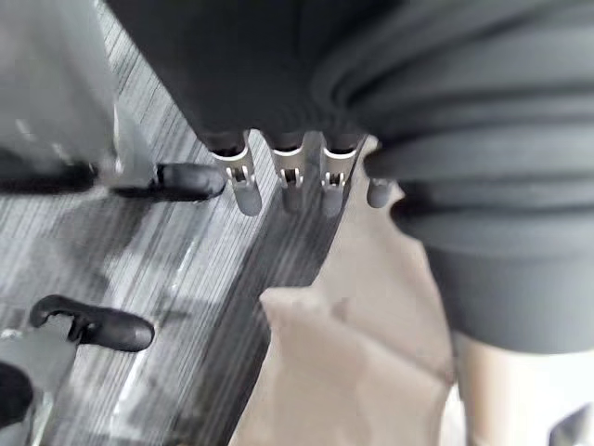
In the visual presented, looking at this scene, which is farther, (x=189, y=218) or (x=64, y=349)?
(x=189, y=218)

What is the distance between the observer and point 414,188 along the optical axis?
65 millimetres

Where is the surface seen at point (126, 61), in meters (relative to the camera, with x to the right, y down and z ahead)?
(-0.323, -0.309, 0.510)

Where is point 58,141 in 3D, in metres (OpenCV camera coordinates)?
(-0.171, -0.063, 0.196)

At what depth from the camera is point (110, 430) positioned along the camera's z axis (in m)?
0.535

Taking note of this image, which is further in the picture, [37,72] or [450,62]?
[37,72]

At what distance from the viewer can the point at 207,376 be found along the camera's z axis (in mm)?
572

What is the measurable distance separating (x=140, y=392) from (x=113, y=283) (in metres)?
0.218

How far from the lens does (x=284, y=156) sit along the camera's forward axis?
144 mm

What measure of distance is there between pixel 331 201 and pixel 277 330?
276 mm

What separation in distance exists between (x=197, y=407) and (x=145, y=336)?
0.185 metres

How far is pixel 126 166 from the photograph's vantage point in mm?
336

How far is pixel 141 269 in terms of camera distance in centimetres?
53.3

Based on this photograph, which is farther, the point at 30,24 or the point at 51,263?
the point at 51,263

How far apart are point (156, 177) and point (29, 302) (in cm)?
30.8

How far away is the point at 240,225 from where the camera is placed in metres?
0.573

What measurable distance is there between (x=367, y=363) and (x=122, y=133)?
352 mm

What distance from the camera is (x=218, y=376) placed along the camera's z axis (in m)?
0.578

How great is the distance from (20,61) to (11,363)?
28.3cm

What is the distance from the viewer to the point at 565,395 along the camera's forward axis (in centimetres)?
6.9

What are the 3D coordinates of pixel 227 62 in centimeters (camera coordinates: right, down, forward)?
(-1.8, -4.0, 6.6)

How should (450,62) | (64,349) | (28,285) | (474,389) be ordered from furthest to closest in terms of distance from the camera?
(28,285) → (64,349) → (474,389) → (450,62)

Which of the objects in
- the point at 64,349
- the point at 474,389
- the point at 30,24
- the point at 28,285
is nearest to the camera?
the point at 474,389
